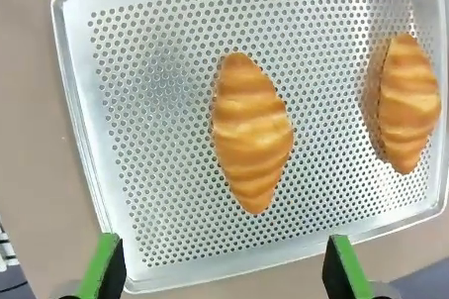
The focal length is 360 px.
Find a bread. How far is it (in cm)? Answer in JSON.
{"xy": [253, 132], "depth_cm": 28.5}
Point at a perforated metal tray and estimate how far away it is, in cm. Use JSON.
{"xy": [145, 38], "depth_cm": 29.4}
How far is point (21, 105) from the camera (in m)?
0.288
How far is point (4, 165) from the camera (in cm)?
30.1
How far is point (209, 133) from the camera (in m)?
0.327
